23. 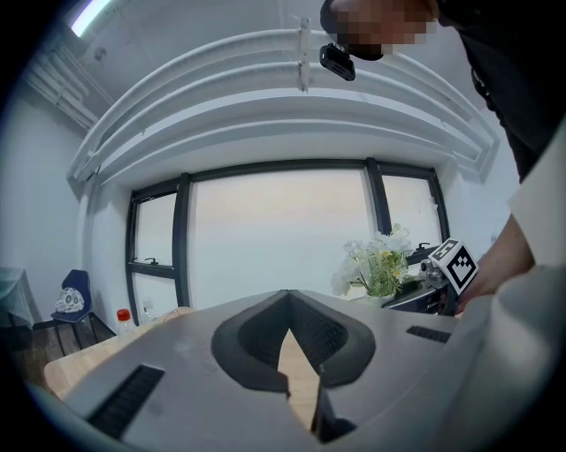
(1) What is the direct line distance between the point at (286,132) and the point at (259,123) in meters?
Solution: I'd say 0.222 m.
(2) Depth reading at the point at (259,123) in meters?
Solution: About 0.769 m from the camera.
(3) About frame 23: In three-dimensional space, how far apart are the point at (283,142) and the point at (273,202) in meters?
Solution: Somewhere around 0.434 m.
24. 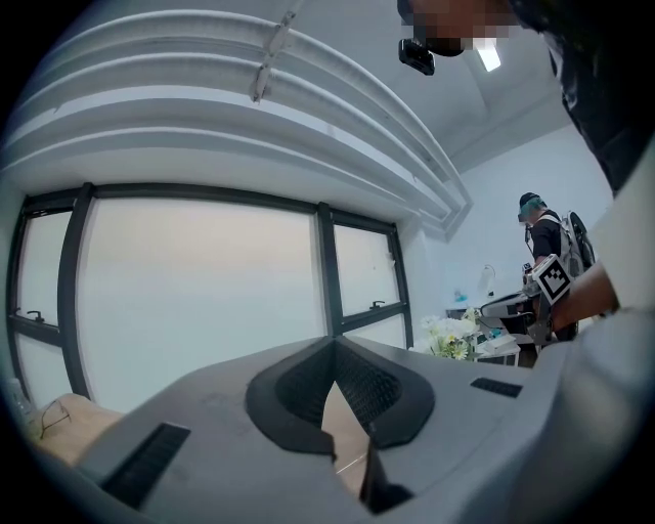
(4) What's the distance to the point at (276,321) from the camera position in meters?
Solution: 0.827 m, roughly.
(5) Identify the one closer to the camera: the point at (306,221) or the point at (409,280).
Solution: The closer one is the point at (306,221).
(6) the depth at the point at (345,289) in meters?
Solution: Looks like 1.110 m.
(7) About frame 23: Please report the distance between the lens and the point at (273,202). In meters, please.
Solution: It's 1.004 m away.
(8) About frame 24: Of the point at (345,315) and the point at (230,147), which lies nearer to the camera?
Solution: The point at (230,147) is closest.
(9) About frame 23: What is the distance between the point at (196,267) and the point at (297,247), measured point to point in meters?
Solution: Best guess: 0.827 m.
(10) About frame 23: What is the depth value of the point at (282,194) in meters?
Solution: Approximately 1.011 m.
